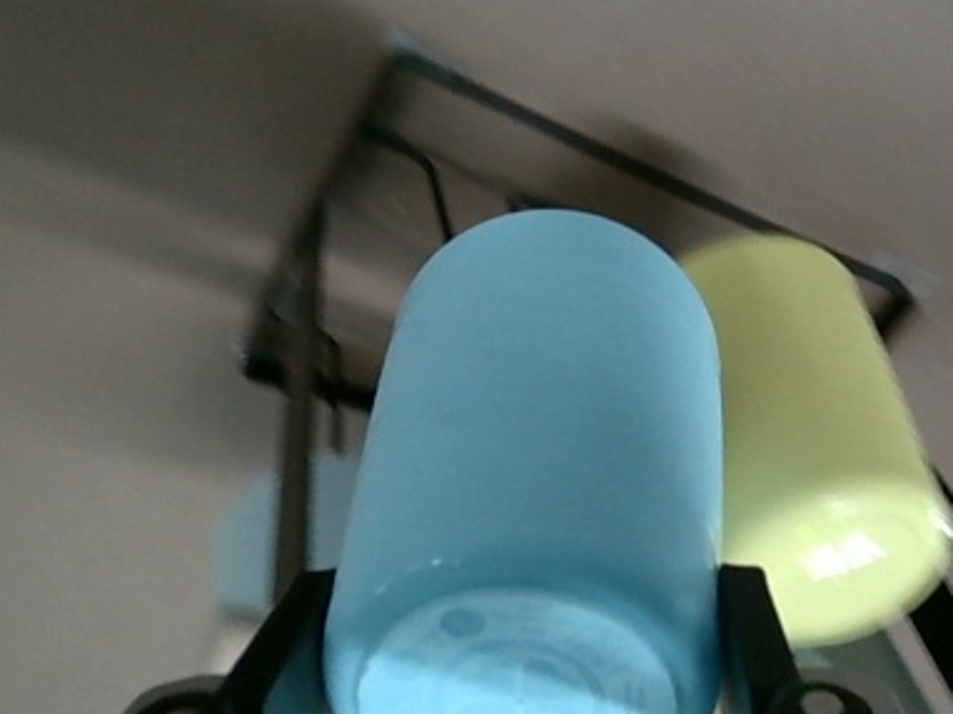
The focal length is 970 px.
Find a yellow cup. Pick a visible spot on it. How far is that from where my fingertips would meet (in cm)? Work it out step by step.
Where the fingertips would meet: at (530, 611), depth ~ 16.4 cm
Yellow cup: at (829, 490), depth ~ 23.7 cm
Ahead = object depth - fingertip depth = 23.7 - 16.4 = 7.3 cm
Right of the fingertips ~ 6.9 cm
Down from the fingertips ~ -0.2 cm
Straight-line distance = sqrt(ahead**2 + right**2 + down**2) = sqrt(7.3**2 + 6.9**2 + (-0.2)**2) = 10.0 cm
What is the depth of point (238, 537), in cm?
27.7
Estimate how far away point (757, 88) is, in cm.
34.0
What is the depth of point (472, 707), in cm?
13.3
